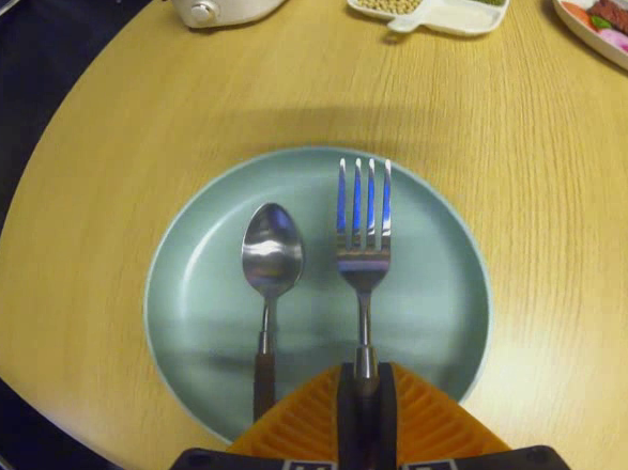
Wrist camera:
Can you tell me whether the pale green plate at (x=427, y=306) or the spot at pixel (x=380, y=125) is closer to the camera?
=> The pale green plate at (x=427, y=306), by the look of it.
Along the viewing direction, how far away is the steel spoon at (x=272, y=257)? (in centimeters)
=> Roughly 19.9 centimeters from the viewpoint.
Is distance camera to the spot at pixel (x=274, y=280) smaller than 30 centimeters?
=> Yes
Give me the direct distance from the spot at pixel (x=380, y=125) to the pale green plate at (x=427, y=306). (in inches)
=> About 5.9 inches, straight-line.
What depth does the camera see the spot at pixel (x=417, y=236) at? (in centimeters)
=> Depth: 19.5 centimeters.
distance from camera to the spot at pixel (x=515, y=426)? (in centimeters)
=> Close to 14.7 centimeters.
